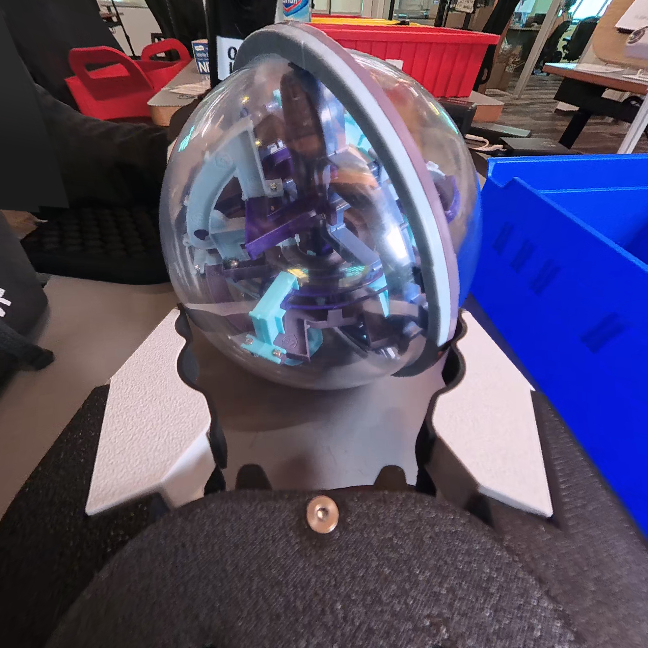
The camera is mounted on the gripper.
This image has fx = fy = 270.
Question: depth check: the point at (32, 413) vs the small steel ball at (232, 262), which is farther
Options: the point at (32, 413) | the small steel ball at (232, 262)
Answer: the point at (32, 413)

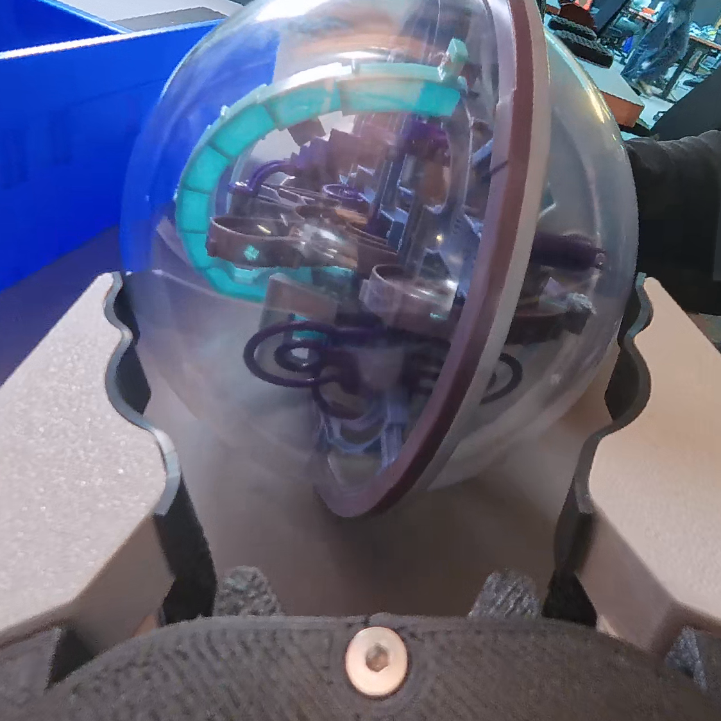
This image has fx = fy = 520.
Question: depth check: the point at (515, 97) vs the point at (317, 35), which is farther
Options: the point at (317, 35) | the point at (515, 97)
Answer: the point at (317, 35)

